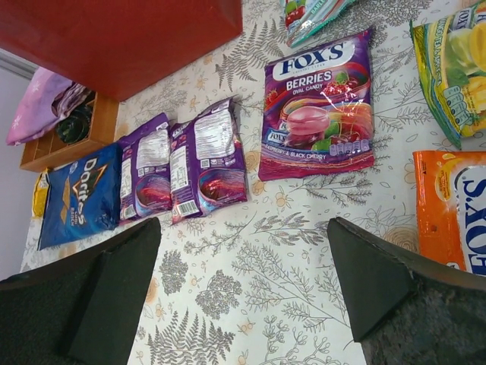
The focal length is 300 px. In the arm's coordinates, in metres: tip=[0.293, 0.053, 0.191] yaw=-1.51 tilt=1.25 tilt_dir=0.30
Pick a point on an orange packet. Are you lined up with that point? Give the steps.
Orange packet: pixel (451, 178)
Spot straight below the gripper: (353, 249)
Error right in the image: about 0.091 m
Error up in the image: about 0.049 m
Image right, in the arm's axes = (cos(yaw), sin(yaw)) = (cos(-1.51), sin(-1.51)) = (0.061, -0.998)
Image up, in the arm's axes = (-sin(yaw), cos(yaw)) = (0.998, 0.061)
Move = error right * image right + error up * image up = 0.091 * (0.061, -0.998) + 0.049 * (0.998, 0.061) = (0.054, -0.088) m
New position = tip + move = (0.293, 0.053) + (0.054, -0.088) = (0.347, -0.035) m
Length of the move = sqrt(0.054^2 + (-0.088)^2) = 0.103 m
Lined up (within 0.02 m)? 0.103 >= 0.02, so no
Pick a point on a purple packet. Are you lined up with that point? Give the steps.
Purple packet: pixel (208, 182)
Spot straight below the gripper: (353, 249)
Error right in the image: about -0.171 m
Error up in the image: about 0.095 m
Image right, in the arm's axes = (cos(yaw), sin(yaw)) = (cos(-1.51), sin(-1.51)) = (0.061, -0.998)
Image up, in the arm's axes = (-sin(yaw), cos(yaw)) = (0.998, 0.061)
Move = error right * image right + error up * image up = -0.171 * (0.061, -0.998) + 0.095 * (0.998, 0.061) = (0.084, 0.176) m
New position = tip + move = (0.293, 0.053) + (0.084, 0.176) = (0.377, 0.229) m
Length of the move = sqrt(0.084^2 + 0.176^2) = 0.195 m
Lined up (within 0.02 m)? 0.195 >= 0.02, so no
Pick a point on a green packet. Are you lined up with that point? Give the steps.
Green packet: pixel (449, 45)
Spot straight below the gripper: (353, 249)
Error right in the image: about 0.110 m
Error up in the image: about 0.159 m
Image right, in the arm's axes = (cos(yaw), sin(yaw)) = (cos(-1.51), sin(-1.51)) = (0.061, -0.998)
Image up, in the arm's axes = (-sin(yaw), cos(yaw)) = (0.998, 0.061)
Move = error right * image right + error up * image up = 0.110 * (0.061, -0.998) + 0.159 * (0.998, 0.061) = (0.165, -0.100) m
New position = tip + move = (0.293, 0.053) + (0.165, -0.100) = (0.458, -0.047) m
Length of the move = sqrt(0.165^2 + (-0.100)^2) = 0.193 m
Lined up (within 0.02 m)? 0.193 >= 0.02, so no
